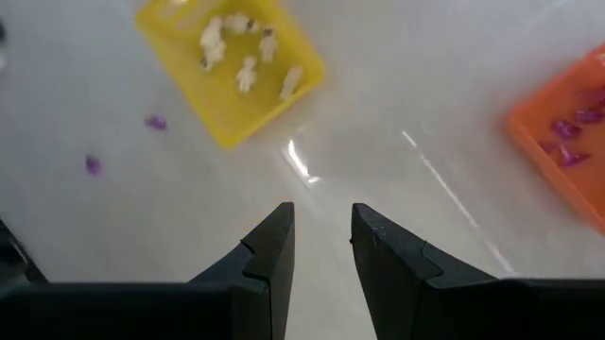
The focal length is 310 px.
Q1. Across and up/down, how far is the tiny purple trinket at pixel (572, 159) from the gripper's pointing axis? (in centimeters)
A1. right: 23 centimeters, then down: 3 centimeters

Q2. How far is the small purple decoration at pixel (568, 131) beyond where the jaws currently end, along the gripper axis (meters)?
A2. 0.17 meters

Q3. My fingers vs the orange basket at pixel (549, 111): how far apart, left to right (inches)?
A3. right: 8 inches

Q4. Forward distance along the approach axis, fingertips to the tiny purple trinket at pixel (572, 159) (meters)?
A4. 0.16 meters

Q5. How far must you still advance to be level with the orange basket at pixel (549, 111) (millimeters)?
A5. 177 millimeters

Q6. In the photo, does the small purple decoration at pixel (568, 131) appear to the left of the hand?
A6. no

